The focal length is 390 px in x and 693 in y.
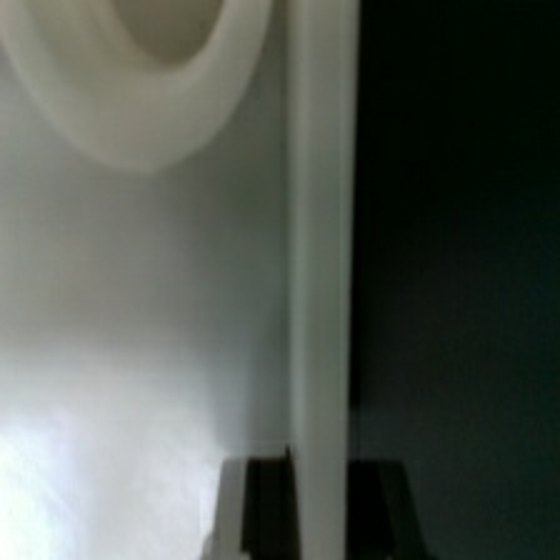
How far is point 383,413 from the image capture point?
0.395ft

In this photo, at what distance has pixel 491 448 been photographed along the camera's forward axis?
0.127 meters

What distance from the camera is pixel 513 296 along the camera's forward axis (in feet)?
0.384

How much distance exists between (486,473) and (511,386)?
0.018 metres

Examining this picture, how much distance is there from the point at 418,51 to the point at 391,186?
2.0 cm

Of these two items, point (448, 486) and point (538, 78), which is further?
point (448, 486)

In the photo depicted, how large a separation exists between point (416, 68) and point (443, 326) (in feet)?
0.142

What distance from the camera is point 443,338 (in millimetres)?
118

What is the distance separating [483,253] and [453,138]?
0.86 inches

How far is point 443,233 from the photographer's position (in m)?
0.112

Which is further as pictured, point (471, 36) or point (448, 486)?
point (448, 486)

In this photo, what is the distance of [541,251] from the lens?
4.52 inches

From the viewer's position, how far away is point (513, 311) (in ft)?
0.387

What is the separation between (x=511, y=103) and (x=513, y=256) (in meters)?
0.025

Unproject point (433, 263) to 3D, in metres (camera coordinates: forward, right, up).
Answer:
(0.113, 0.043, 0.002)

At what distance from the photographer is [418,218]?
0.363 feet

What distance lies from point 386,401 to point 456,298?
2.6 cm

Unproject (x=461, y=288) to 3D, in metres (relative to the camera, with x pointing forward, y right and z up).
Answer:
(0.115, 0.052, -0.002)

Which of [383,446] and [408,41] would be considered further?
[383,446]

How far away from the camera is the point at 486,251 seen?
0.374 feet

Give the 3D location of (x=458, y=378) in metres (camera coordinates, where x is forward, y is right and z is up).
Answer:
(0.121, 0.053, -0.018)
